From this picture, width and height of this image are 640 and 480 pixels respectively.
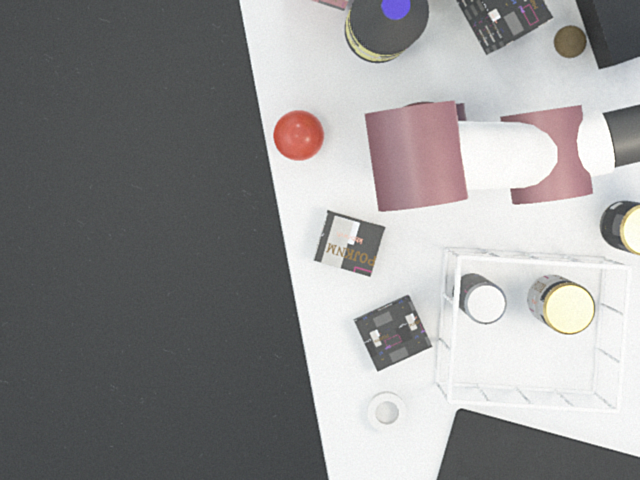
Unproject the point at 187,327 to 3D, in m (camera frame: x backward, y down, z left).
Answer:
(-2.666, 0.171, 0.259)

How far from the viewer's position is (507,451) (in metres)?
1.819

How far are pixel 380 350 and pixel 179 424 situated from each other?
38.63 inches

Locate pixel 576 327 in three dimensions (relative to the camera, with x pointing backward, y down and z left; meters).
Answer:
(-1.698, 0.109, -0.320)

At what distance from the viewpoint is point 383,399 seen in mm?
1803

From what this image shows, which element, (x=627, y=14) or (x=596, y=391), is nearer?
(x=627, y=14)

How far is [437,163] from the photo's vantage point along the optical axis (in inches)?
54.89

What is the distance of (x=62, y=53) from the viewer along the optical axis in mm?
2625

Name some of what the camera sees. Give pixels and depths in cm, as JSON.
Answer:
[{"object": "ball", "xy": [298, 135], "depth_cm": 173.0}, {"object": "can", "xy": [561, 304], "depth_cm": 169.6}]

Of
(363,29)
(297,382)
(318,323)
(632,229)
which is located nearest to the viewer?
(363,29)

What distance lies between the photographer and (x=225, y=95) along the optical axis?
2.638 metres

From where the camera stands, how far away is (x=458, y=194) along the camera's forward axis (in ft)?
4.623

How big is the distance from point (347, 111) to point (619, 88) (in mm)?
361

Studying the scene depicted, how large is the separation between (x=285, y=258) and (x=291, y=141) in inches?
37.12

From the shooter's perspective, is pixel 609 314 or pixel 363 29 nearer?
pixel 363 29

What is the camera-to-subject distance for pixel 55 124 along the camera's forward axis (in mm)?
2634

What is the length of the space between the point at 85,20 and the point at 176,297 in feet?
1.846

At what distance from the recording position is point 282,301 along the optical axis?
266.7 cm
